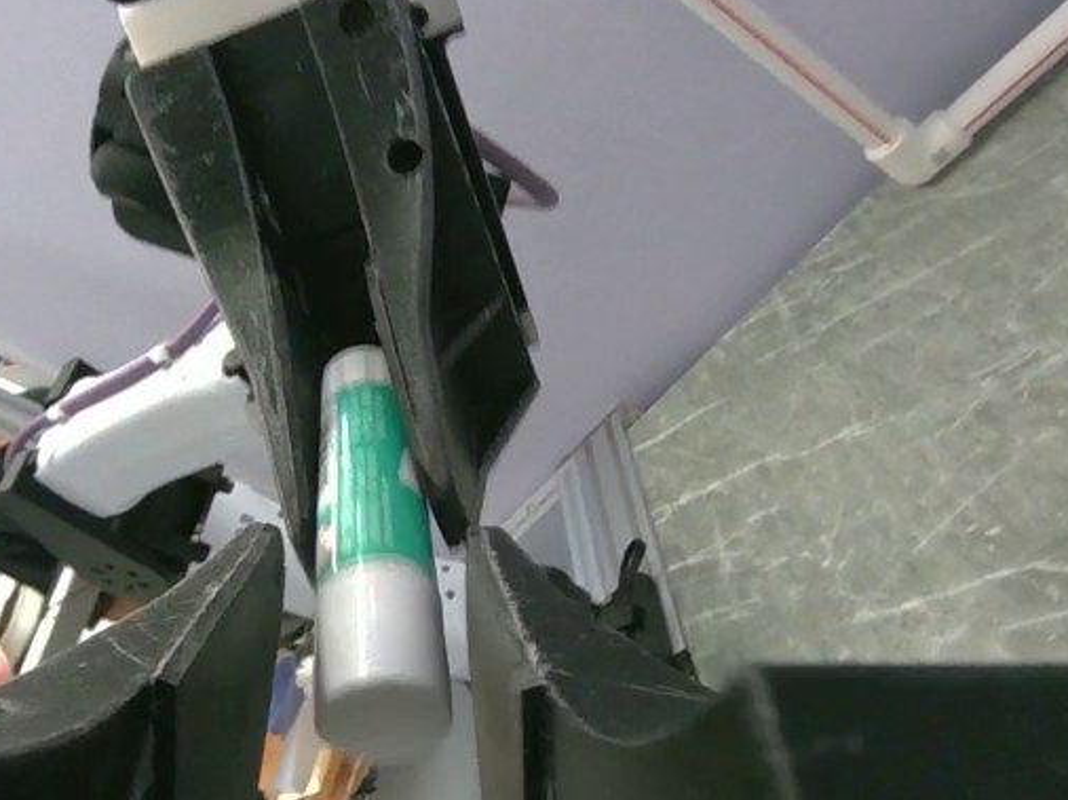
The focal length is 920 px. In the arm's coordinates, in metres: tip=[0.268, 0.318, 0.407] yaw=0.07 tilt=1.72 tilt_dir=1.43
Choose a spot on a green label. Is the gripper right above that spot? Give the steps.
Green label: pixel (368, 497)
Going straight down, the gripper lands at: (378, 539)
Offset right in the image ~ 0.003 m
Offset up in the image ~ 0.005 m
Image right, in the arm's axes = (cos(yaw), sin(yaw)) = (cos(0.07), sin(0.07)) = (0.998, 0.070)
Image up, in the arm's axes = (-sin(yaw), cos(yaw)) = (-0.070, 0.998)
Move = offset right * image right + offset up * image up = 0.003 * (0.998, 0.070) + 0.005 * (-0.070, 0.998) = (0.003, 0.005) m
Target = tip + move = (0.268, 0.318) + (0.003, 0.005) = (0.271, 0.323) m
Distance to move = sqrt(0.003**2 + 0.005**2) = 0.006 m
Lined up (within 0.02 m)? 0.006 < 0.02, so yes
